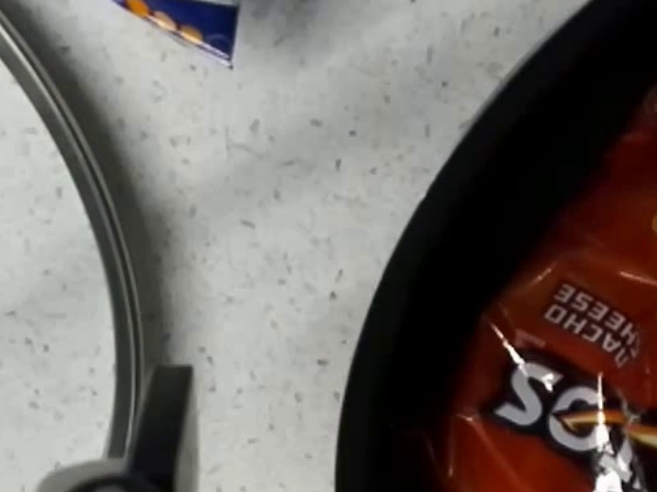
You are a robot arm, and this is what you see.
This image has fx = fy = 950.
Prompt: Estimate how far from the lens pixel (51, 333) is. In cm, please.
Response: 26.5

Prompt: Compare the depth of pixel (594, 443) and pixel (165, 221); which is closer to the camera?
Response: pixel (594, 443)

Prompt: How far would I have to move to get from pixel (511, 330) to pixel (153, 81) in a straight line (cm)?
Response: 10.9

Prompt: Depth reading at pixel (261, 405) (cm)?
Response: 27.1

Prompt: Camera distance of pixel (511, 330) (cm)?
Response: 22.7

Prompt: quick q: pixel (153, 81) under 50 cm from the cam? Return a boolean.
Response: true

Prompt: What is the depth value of pixel (429, 90) (cm)?
Response: 24.4

